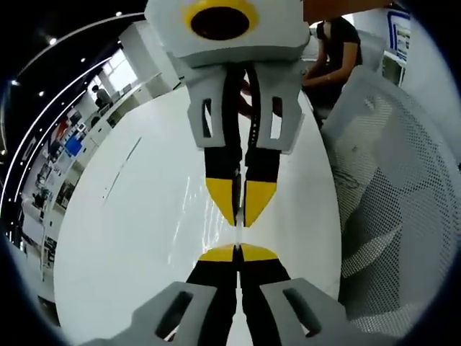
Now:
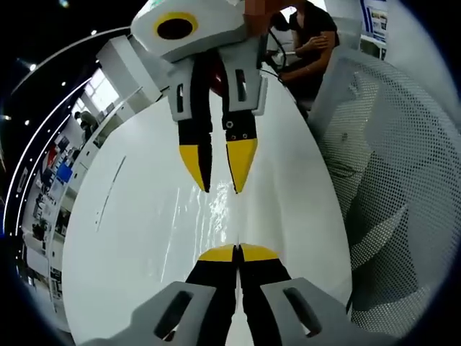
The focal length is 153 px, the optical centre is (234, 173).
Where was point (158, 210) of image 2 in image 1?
[169, 194]
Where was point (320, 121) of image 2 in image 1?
[333, 132]
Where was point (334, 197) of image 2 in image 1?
[336, 204]
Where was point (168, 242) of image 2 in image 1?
[176, 225]
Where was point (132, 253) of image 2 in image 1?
[137, 232]
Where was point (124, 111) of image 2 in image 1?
[142, 94]
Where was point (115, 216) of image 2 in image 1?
[124, 195]
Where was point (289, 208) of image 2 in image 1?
[293, 208]
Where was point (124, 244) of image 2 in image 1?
[130, 223]
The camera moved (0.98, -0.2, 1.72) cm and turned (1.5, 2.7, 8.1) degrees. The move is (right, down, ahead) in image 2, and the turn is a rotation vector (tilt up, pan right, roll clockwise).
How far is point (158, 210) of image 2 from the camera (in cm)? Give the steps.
In image 1: (169, 194)
Lens distortion: too large to triangulate
Depth by eye ≈ 25.6 cm
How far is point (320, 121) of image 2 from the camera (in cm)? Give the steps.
In image 1: (333, 132)
Lens distortion: too large to triangulate
Depth by eye ≈ 24.3 cm
